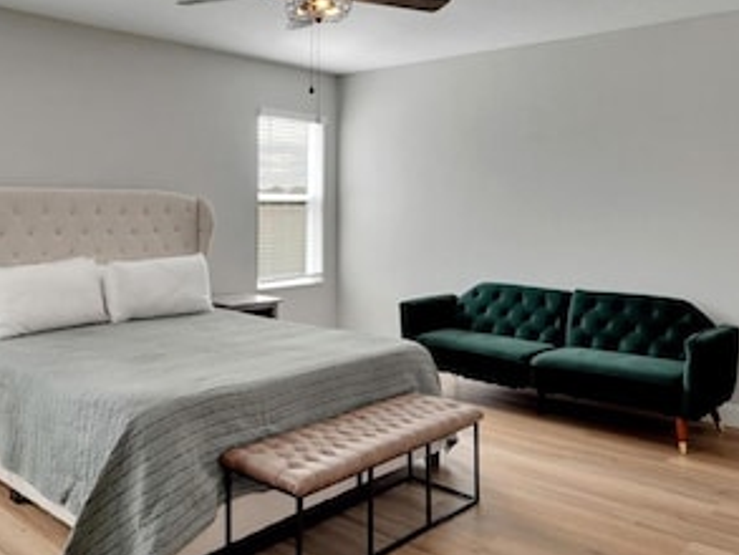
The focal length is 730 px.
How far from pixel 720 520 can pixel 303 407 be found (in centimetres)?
196

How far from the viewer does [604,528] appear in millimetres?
3618

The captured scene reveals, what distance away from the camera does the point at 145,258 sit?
5.01 metres

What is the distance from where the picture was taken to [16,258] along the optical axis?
13.8 ft

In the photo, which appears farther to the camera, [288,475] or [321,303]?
[321,303]

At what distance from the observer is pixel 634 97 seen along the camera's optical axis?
5478 mm

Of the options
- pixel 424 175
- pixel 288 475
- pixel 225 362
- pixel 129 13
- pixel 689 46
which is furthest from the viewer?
pixel 424 175

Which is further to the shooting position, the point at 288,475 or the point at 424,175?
the point at 424,175

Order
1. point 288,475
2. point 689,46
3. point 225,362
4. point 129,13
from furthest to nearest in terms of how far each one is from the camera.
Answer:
point 689,46, point 129,13, point 225,362, point 288,475

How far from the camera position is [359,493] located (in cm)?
374

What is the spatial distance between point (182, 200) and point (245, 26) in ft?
4.46

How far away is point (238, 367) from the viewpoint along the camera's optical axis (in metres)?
3.35

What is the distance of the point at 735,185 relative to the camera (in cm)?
521

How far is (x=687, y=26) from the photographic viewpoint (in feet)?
17.1

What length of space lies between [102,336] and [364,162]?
358 cm

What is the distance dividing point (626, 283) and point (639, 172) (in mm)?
781

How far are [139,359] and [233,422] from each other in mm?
725

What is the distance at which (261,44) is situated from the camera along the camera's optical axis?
5448mm

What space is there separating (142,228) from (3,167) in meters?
1.09

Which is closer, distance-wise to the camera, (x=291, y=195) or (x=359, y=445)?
(x=359, y=445)

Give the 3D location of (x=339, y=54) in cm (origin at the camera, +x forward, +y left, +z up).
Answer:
(590, 26, 183)

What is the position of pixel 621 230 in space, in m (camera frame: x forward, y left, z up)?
(5.65, -1.71, 0.36)

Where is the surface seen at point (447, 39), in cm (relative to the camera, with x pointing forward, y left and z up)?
(546, -54, 176)
